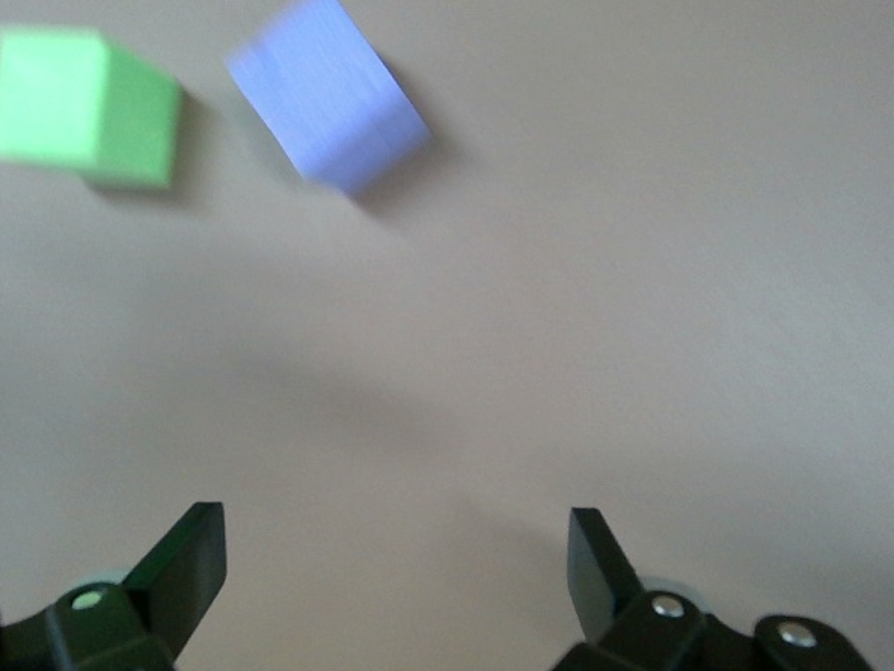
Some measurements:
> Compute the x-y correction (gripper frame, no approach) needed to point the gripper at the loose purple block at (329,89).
left by 3.6 centimeters, then up by 15.4 centimeters
